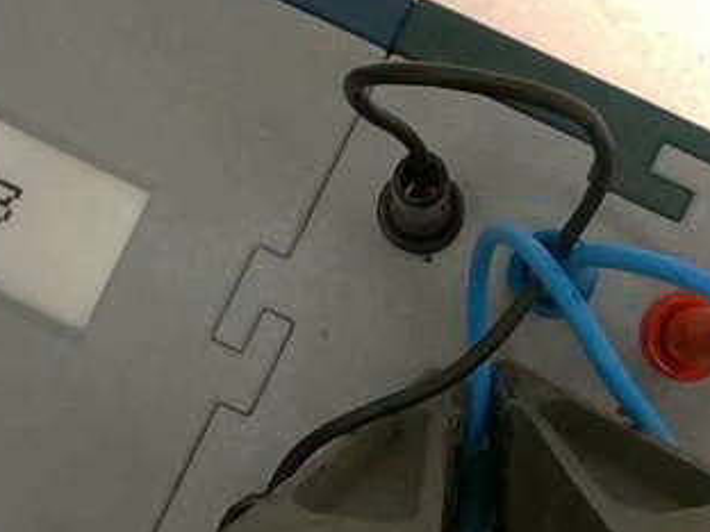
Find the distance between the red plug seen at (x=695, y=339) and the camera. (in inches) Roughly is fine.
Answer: 6 inches
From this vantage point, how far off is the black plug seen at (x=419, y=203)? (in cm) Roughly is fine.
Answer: 14 centimeters
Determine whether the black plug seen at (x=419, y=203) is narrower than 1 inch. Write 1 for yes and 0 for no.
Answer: 1
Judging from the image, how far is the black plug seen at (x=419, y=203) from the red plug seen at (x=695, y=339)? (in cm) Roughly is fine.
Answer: 5 centimeters
